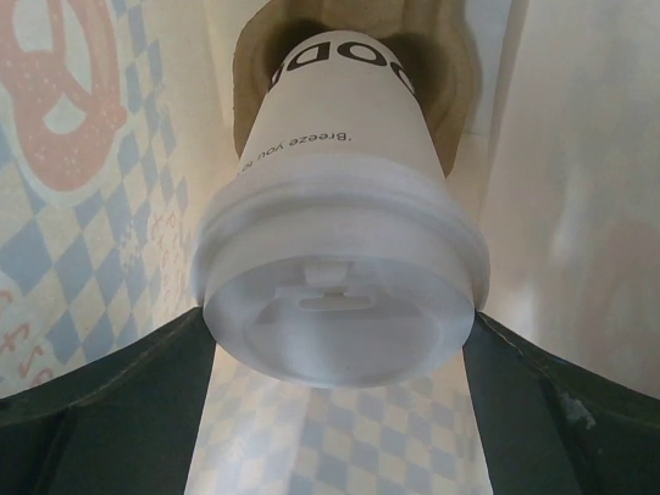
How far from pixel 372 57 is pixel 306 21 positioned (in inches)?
1.40

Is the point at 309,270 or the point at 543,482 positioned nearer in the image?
the point at 543,482

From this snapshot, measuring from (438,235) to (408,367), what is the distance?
0.160ft

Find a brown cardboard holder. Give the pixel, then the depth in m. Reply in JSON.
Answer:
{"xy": [366, 15], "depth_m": 0.186}

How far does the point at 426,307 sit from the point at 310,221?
0.039 metres

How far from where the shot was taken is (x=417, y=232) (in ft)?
0.373

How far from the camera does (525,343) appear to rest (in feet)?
0.361

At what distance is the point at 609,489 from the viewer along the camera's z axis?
0.065m

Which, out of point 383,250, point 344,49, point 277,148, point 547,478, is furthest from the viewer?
point 344,49

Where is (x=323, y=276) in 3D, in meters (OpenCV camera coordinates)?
(-0.001, 0.007, 0.116)

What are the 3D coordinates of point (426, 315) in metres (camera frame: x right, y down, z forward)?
(0.026, 0.018, 0.126)

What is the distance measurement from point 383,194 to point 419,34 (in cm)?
10.7

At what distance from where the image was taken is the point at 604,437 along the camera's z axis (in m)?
0.067

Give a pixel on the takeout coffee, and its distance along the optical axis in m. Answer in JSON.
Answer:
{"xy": [336, 210], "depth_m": 0.111}

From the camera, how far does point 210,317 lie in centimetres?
13.1

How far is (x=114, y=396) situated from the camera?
0.083 meters

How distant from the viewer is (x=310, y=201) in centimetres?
11.2

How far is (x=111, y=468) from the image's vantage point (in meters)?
0.082
